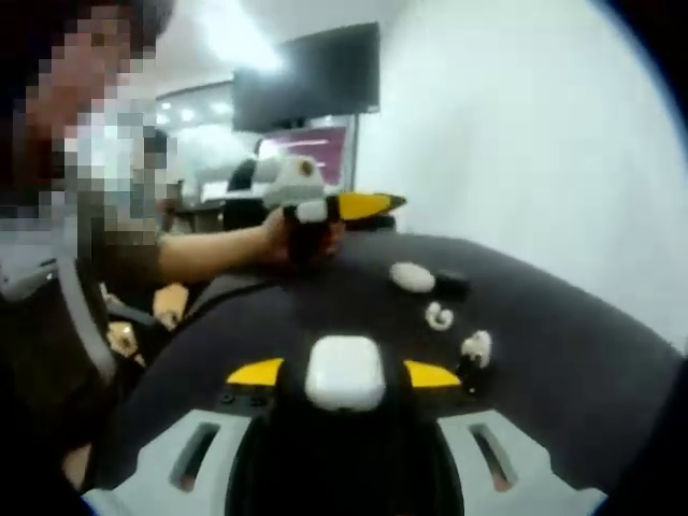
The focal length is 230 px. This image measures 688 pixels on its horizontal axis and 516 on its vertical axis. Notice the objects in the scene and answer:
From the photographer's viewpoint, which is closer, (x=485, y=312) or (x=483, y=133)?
(x=485, y=312)

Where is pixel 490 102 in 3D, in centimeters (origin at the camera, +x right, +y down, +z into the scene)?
(50.0, -53.8, 52.1)

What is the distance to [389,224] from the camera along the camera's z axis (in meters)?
1.38

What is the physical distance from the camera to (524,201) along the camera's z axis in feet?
1.60

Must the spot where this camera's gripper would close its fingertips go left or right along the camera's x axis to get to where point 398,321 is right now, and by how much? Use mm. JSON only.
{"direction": "right", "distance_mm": 40}

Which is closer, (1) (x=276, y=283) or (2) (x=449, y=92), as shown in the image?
(1) (x=276, y=283)

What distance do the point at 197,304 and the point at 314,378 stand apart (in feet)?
0.57

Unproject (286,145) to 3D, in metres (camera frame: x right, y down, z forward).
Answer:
(-0.216, -0.423, 0.755)

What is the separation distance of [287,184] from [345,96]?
0.51 m

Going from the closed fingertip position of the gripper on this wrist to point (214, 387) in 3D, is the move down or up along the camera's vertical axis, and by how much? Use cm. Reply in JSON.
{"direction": "down", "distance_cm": 2.5}

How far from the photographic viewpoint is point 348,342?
0.427 feet

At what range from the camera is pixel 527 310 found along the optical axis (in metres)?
0.23

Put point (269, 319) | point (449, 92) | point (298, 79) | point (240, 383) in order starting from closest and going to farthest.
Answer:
point (240, 383), point (269, 319), point (298, 79), point (449, 92)

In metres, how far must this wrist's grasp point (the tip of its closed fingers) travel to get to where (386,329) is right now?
0.07

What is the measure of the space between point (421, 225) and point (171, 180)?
2.85m

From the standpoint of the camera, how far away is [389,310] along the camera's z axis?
0.23 meters

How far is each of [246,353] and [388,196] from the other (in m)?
0.18

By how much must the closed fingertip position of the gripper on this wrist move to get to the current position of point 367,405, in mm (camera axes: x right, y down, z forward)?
(0, 17, -31)

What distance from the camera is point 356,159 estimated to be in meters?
2.24

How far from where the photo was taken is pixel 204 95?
1.87m

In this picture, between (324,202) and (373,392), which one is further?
(324,202)

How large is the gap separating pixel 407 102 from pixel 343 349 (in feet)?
4.66

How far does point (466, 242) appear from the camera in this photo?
26.84 inches

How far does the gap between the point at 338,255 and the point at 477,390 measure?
34.1 centimetres

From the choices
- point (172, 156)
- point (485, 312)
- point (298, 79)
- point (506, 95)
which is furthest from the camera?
point (172, 156)

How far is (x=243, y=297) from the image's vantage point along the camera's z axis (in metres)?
0.23

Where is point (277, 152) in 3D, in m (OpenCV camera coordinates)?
(-0.252, -0.406, 0.769)
